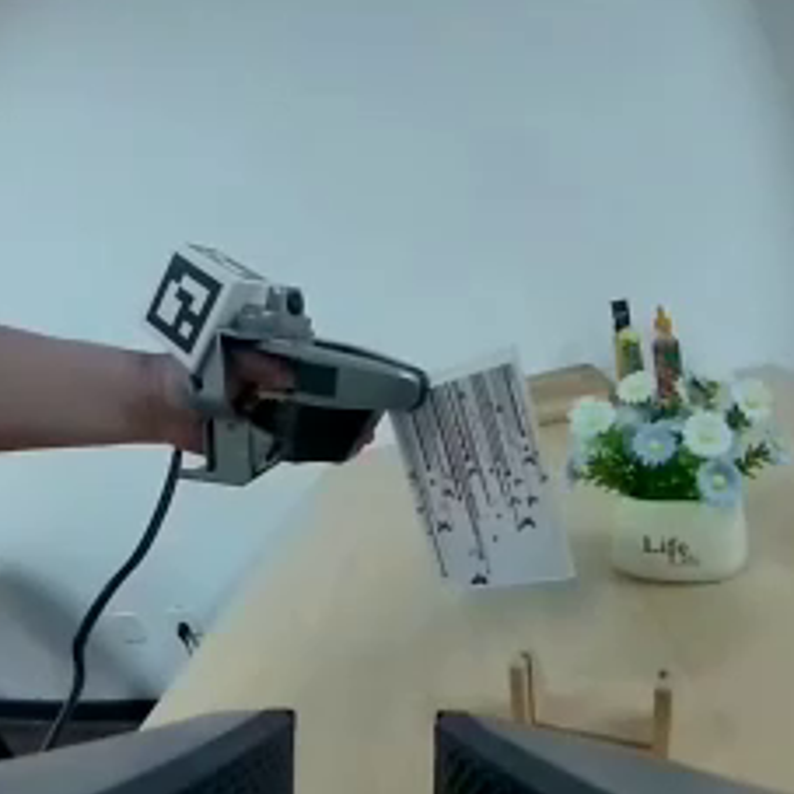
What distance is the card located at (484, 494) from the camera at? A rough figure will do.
30 cm

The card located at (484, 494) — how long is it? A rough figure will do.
13 cm

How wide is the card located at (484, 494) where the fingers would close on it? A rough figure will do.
8 cm

